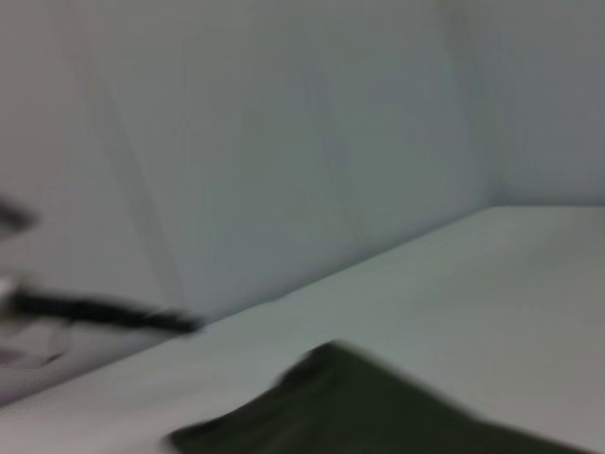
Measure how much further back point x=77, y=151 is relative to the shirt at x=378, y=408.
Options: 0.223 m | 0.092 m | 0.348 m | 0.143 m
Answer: 0.223 m
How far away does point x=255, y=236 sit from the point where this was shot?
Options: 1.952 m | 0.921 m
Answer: 0.921 m
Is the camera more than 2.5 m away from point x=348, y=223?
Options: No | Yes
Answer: No
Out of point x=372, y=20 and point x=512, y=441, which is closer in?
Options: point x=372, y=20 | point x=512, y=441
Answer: point x=512, y=441
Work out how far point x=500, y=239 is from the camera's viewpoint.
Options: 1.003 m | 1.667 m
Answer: 1.003 m
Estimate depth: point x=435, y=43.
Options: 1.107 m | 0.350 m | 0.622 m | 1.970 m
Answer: 1.107 m
